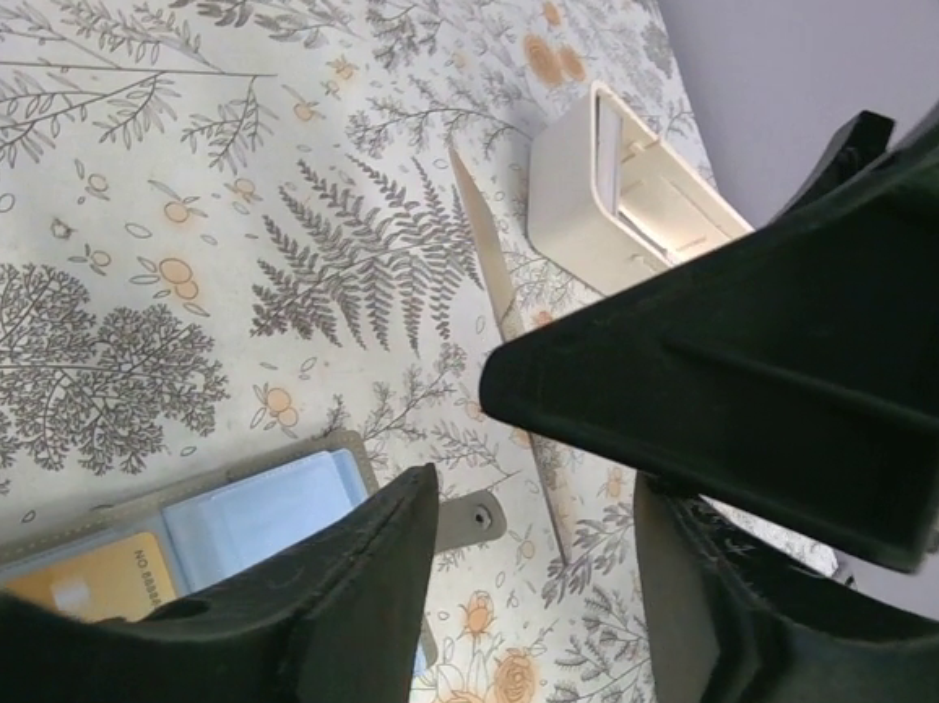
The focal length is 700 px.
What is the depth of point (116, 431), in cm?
22.8
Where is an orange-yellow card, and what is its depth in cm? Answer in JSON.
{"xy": [85, 577], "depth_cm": 20.2}
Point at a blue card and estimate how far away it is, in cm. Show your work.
Position in the image: (263, 504)
Endpoints: (169, 553), (360, 480)
Apparent size = √((360 - 169)² + (553 - 480)²) = 204 px
True size ≈ 7.1 cm
Distance from the camera = focal length · true size / apparent size = 700 · 7.1 / 204 = 24.4 cm
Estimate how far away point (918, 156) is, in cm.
11.1
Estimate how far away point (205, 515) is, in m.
0.233
